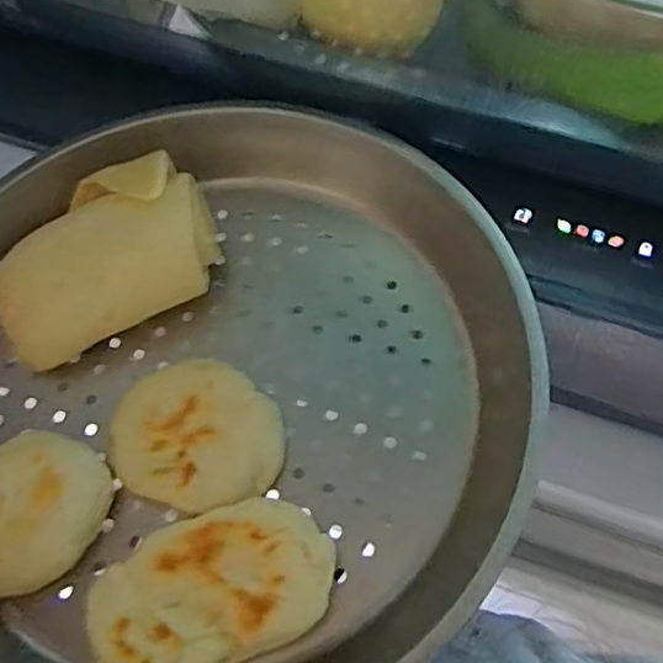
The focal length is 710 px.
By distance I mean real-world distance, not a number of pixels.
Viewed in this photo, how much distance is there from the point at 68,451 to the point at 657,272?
34.0cm

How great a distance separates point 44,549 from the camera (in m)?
0.339

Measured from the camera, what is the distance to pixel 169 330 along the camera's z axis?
15.75 inches

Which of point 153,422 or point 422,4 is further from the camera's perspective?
point 422,4

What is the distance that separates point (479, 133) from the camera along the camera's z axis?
44.0 cm

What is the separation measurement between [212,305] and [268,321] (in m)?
0.034

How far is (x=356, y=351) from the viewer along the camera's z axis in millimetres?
387

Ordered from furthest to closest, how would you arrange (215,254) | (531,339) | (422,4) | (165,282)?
1. (422,4)
2. (215,254)
3. (165,282)
4. (531,339)

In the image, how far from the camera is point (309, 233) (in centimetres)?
42.3

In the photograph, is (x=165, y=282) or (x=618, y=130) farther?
(x=618, y=130)

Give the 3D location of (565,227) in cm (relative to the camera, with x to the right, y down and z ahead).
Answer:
(14.4, -6.4, 42.5)

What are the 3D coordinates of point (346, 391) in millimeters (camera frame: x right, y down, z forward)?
(9, 31, 376)

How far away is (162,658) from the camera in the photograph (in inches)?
12.26

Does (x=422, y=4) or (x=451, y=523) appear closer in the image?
(x=451, y=523)

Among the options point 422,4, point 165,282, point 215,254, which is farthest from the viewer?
point 422,4

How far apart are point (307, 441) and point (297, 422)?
0.037 feet

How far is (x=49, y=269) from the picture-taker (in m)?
0.370

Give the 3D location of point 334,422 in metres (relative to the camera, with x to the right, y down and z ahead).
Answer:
(0.002, 0.047, 0.370)

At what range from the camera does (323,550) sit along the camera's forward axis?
1.056 ft

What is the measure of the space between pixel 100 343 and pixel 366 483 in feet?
0.544

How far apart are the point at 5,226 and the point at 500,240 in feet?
0.898

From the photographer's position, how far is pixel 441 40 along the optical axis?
44.6 centimetres

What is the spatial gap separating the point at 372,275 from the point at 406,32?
0.188 meters
